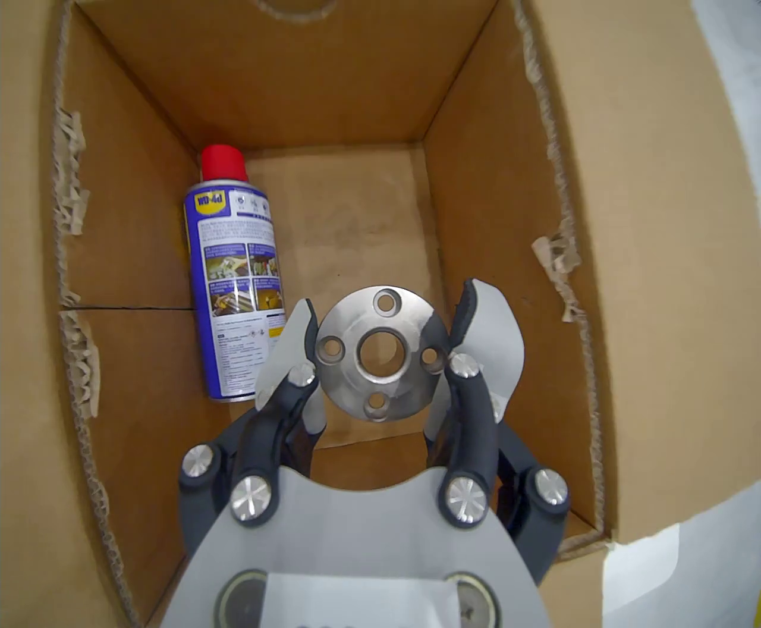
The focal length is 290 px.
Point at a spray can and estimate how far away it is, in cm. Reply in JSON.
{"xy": [234, 287], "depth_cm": 19.6}
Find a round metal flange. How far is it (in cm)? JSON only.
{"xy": [381, 353], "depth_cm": 27.0}
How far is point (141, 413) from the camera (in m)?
0.14
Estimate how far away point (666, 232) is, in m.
0.13
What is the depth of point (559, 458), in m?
0.15
